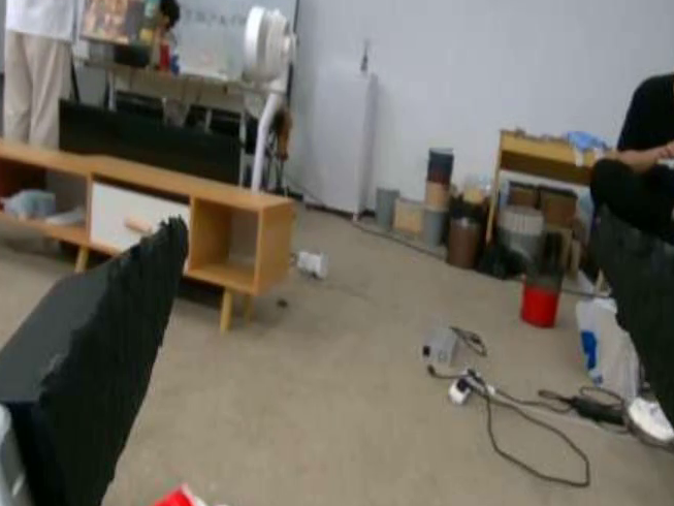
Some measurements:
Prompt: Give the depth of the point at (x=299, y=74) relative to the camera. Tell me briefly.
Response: Maybe 4.90 meters.

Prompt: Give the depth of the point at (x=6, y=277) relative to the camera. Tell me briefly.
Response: Maybe 2.05 meters.

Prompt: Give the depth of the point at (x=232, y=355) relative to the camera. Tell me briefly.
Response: Maybe 1.75 meters.

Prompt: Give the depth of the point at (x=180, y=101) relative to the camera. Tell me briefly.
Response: Maybe 3.73 meters.

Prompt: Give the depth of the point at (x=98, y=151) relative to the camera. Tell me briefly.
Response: Maybe 2.36 meters.

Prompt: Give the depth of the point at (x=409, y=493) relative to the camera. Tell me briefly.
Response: Maybe 1.24 meters.

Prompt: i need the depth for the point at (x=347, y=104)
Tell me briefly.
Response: Close to 4.60 meters.

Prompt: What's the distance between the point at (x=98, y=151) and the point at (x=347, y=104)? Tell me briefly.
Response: My estimate is 2.63 meters.

